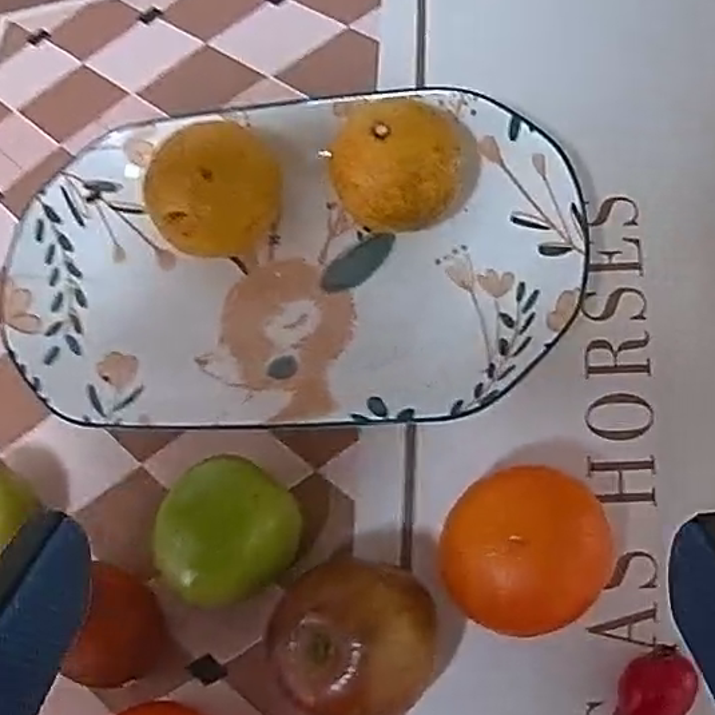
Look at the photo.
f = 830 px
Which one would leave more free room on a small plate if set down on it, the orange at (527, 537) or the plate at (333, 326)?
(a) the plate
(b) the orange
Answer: b
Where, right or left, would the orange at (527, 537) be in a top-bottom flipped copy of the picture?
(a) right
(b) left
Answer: a
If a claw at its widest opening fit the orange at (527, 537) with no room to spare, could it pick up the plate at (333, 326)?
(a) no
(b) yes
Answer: a
